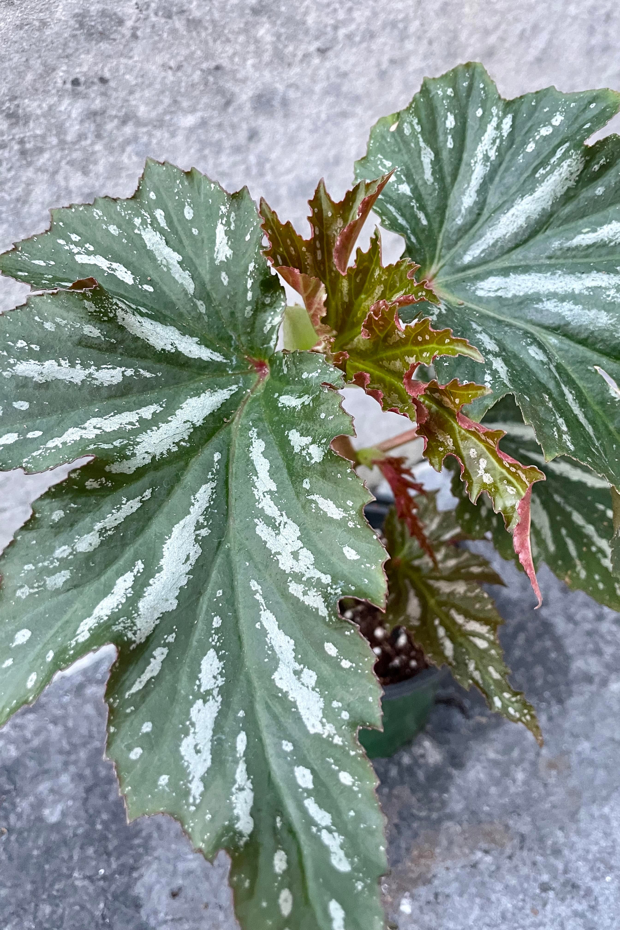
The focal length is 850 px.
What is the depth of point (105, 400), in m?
0.285
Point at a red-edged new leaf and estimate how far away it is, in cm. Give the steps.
Location: (476, 457)
Edges: (411, 378), (541, 601)
Span in the image = √((541 − 411)² + (601 − 378)²) = 258 px
Actual span ≈ 8.4 cm
Distance = focal length × actual span / span in the image = 850 × 8.4 / 258 = 27.7 cm
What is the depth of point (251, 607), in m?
0.277
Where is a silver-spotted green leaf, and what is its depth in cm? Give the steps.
Location: (452, 607)
Edges: (394, 511), (539, 741)
Span in the image = √((539 − 394)² + (741 − 511)²) = 272 px
Actual span ≈ 13.6 cm
Distance = focal length × actual span / span in the image = 850 × 13.6 / 272 = 42.5 cm
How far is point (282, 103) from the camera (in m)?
0.433
